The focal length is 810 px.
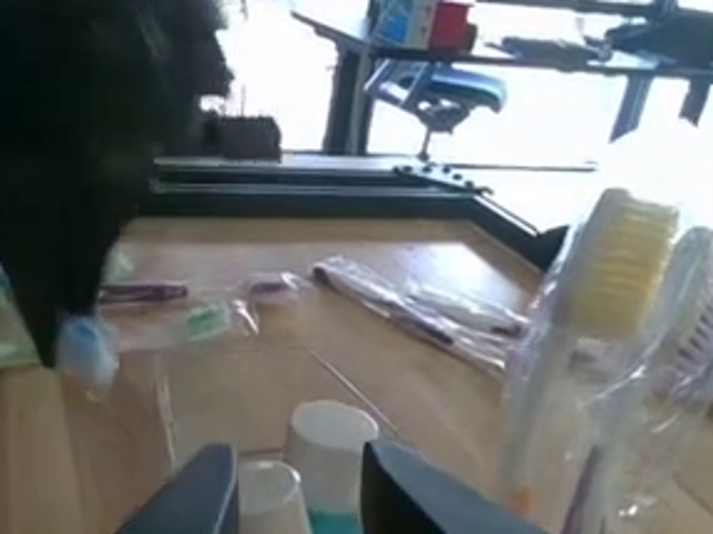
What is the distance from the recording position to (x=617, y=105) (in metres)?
3.80

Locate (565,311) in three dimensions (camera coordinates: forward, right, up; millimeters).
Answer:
(173, 42, -10)

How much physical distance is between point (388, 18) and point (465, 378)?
2186 mm

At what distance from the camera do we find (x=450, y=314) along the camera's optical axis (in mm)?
514

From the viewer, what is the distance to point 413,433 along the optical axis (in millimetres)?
383

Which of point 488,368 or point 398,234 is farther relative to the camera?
point 398,234

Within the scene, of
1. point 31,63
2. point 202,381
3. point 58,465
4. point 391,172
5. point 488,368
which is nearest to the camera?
point 31,63

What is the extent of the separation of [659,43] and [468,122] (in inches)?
32.36

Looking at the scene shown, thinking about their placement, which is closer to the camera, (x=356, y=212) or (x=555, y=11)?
(x=356, y=212)

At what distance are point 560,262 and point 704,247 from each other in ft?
0.09

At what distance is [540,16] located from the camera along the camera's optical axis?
3.80 meters

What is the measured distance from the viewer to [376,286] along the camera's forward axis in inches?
21.14

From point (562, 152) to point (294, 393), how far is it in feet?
11.78

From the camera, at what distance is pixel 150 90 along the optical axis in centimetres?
24.0

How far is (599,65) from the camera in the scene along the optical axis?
2.78 metres

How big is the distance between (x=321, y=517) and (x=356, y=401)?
0.21 metres

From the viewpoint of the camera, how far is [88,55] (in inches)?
9.08

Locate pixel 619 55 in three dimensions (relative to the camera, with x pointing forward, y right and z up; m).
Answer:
(2.890, 0.856, 0.693)

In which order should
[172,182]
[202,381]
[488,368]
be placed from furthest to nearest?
1. [172,182]
2. [488,368]
3. [202,381]

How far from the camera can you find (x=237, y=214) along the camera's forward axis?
2.069 feet

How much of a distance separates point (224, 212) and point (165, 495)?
21.82 inches

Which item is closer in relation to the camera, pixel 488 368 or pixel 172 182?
pixel 488 368

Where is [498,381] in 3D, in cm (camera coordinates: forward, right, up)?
(44.9, 7.5, -6.3)
